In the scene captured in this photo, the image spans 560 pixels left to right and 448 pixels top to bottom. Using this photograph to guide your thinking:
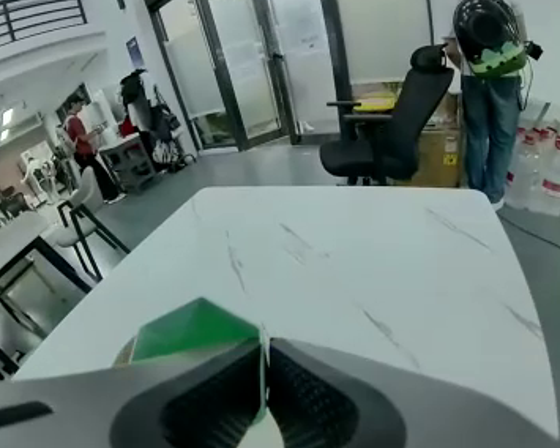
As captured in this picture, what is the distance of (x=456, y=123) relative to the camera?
1.488 metres

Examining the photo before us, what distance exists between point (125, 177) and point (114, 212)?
0.586m

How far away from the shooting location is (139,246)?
0.494 m

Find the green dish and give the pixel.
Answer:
(190, 332)

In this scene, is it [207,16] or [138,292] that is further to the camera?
[207,16]

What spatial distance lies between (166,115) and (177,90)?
0.643 metres

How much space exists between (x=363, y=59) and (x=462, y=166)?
5.024 feet

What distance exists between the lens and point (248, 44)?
8.166 ft

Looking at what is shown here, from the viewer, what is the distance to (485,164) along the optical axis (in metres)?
1.332

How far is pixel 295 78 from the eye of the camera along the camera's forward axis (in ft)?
8.457

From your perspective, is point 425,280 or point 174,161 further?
point 174,161

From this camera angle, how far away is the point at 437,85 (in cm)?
105.1

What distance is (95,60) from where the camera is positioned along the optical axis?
3135 millimetres

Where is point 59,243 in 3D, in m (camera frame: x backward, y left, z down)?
(-1.311, 1.564, 0.143)

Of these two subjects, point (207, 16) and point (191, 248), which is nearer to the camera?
point (191, 248)

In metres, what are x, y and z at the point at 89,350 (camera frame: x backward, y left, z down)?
(-0.282, 0.295, 0.200)

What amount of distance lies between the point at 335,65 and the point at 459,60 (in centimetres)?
151.5

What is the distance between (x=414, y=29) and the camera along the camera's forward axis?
1.740 metres
